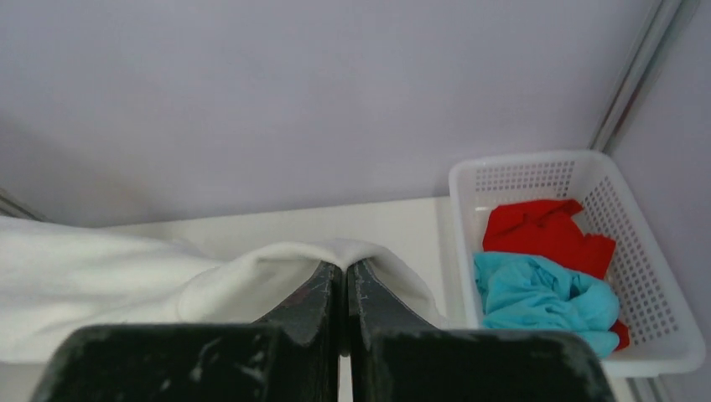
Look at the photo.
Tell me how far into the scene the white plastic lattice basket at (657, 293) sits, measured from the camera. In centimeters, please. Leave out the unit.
47.6

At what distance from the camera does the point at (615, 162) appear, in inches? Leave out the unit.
23.4

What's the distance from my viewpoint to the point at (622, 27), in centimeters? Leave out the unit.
46.0

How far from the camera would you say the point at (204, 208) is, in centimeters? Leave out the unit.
80.8

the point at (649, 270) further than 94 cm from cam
No

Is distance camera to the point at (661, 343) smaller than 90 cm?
Yes

